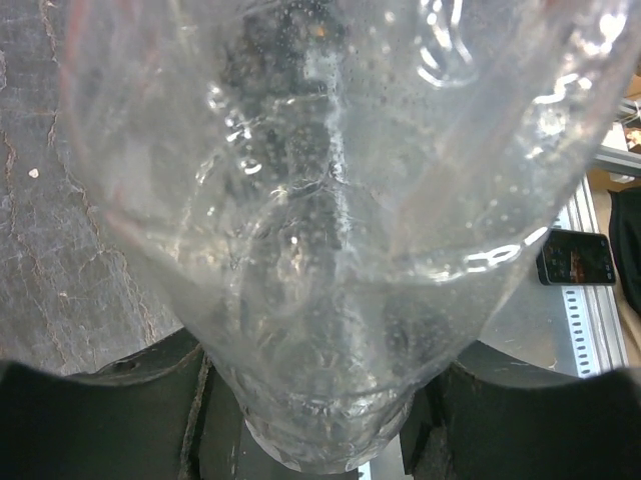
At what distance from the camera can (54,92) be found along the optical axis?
1.062 feet

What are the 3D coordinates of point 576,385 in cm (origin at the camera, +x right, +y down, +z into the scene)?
(2.6, 1.5, 4.0)

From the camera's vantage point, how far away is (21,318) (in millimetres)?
280

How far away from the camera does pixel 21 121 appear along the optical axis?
0.309 meters

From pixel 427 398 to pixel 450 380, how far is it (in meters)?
0.018

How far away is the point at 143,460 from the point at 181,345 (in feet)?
0.090

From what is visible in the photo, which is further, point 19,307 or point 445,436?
point 19,307

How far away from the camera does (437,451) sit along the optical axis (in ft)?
0.264

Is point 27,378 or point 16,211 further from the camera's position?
point 16,211

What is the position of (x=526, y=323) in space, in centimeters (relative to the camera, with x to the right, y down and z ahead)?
(26.2, 10.8, 51.1)

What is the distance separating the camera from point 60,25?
0.338 meters

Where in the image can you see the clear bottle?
(331,250)

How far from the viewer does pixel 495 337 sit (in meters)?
0.482

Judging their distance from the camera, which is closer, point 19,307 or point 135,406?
point 135,406

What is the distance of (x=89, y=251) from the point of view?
1.014ft

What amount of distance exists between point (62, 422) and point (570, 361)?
62.6cm

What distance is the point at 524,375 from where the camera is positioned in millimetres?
65

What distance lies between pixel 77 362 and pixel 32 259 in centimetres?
8.4
